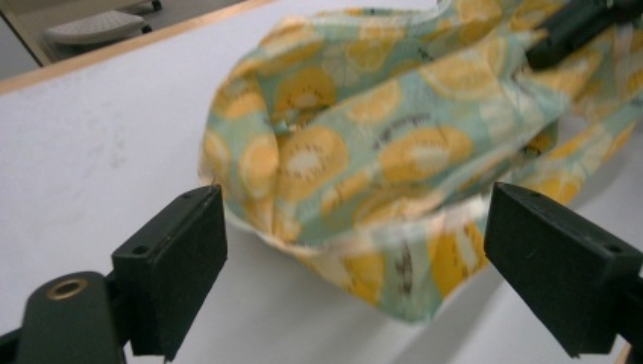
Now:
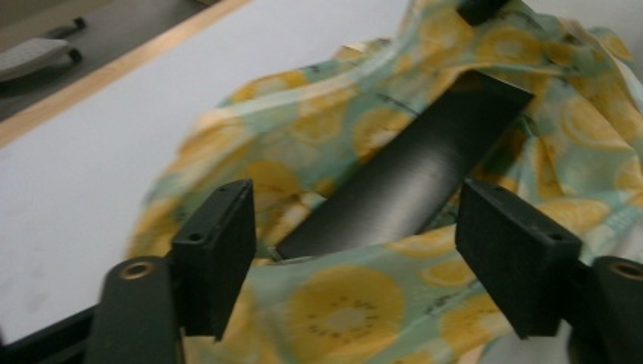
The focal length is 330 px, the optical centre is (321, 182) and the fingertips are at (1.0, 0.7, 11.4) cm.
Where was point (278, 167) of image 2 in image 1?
[327, 79]
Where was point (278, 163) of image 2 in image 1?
[328, 75]
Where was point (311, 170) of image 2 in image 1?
[349, 90]
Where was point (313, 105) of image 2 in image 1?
[369, 33]
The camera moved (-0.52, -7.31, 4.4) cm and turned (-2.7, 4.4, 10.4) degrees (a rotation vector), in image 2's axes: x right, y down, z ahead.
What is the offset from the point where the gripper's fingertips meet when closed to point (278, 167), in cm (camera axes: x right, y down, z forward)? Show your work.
Same point in image 1: (327, 79)
Lens distortion: small
Corrected for the turn = (327, 79) rotated by (2.7, -4.4, -10.4) degrees = (281, 64)
Shift in y = 64 − 167 = -103 px
Pixels from centre = 64 − 182 = -118 px
Depth = (focal length × move down − pixels from centre × move ahead) / shift = (330 × (-7.31) − (-118) × 4.4) / (-103) = (-2412.3 − (-519.2)) / (-103) = -1893.1 / (-103) = 18.4 cm
Right of the camera = (x − centre x) × depth / focal length = (278 − 321) × 18.4 / 330 = -2.4 cm
Down from the camera = (y − centre y) × depth / focal length = (167 − 182) × 18.4 / 330 = -0.8 cm
Offset = (right, down, depth) − fingertips = (-2.4, -0.8, 18.4) − (1.0, 0.7, 11.4) = (-3.4, -1.5, 7.0) cm
Would closing now pinch that exact spot? no
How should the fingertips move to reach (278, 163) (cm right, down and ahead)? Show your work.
Same point in image 1: (328, 75)
Lens distortion: small
Corrected for the turn = (328, 75) rotated by (2.7, -4.4, -10.4) degrees = (281, 60)
Shift in y = 60 − 163 = -103 px
Pixels from centre = 60 − 182 = -122 px
Depth = (focal length × move down − pixels from centre × move ahead) / shift = (330 × (-7.31) − (-122) × 4.4) / (-103) = (-2412.3 − (-536.8)) / (-103) = -1875.5 / (-103) = 18.2 cm
Right of the camera = (x − centre x) × depth / focal length = (278 − 321) × 18.2 / 330 = -2.4 cm
Down from the camera = (y − centre y) × depth / focal length = (163 − 182) × 18.2 / 330 = -1.0 cm
Offset = (right, down, depth) − fingertips = (-2.4, -1.0, 18.2) − (1.0, 0.7, 11.4) = (-3.4, -1.7, 6.8) cm
Would closing now pinch that exact spot? no
